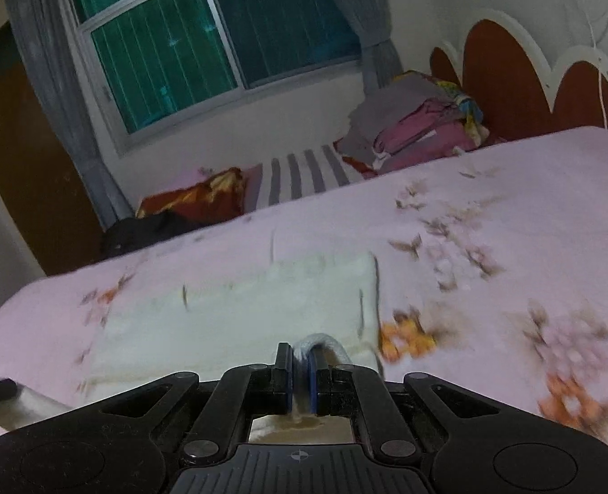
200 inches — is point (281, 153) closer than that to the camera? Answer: Yes.
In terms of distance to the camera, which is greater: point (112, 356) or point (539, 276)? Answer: point (112, 356)
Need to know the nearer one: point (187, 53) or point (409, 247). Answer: point (409, 247)
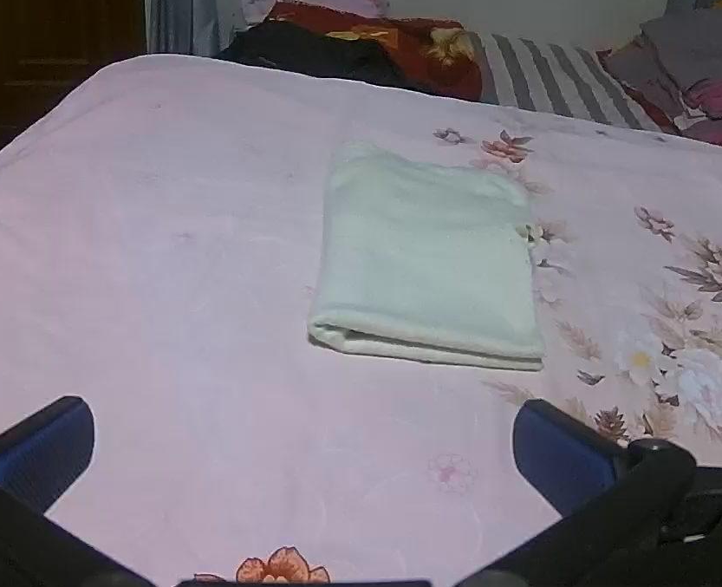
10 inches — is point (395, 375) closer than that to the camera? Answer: No.
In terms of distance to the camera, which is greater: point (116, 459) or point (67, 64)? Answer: point (67, 64)
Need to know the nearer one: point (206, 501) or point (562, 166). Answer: point (206, 501)
